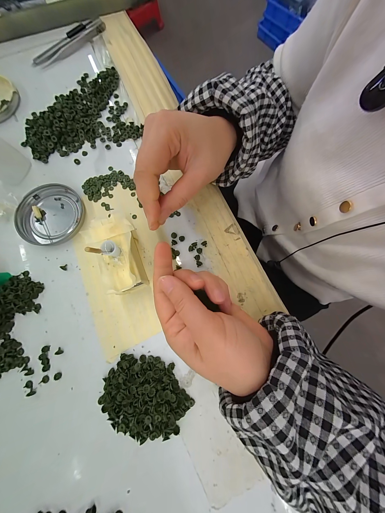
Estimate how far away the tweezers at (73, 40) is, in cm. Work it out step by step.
Edges: (32, 64), (102, 20)
True span across the line of sight ≈ 13.0 cm
Span in pixels = √((102 − 32)² + (64 − 20)²) = 83 px
Focal length ≈ 180 px
Distance = focal length × true span / span in pixels = 180 × 13.0 / 83 = 28.2 cm
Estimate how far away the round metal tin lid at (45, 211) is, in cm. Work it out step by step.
Edges: (14, 216), (85, 215)
True span across the line of sight ≈ 8.8 cm
Span in pixels = √((85 − 14)² + (216 − 215)²) = 71 px
Distance = focal length × true span / span in pixels = 180 × 8.8 / 71 = 22.3 cm
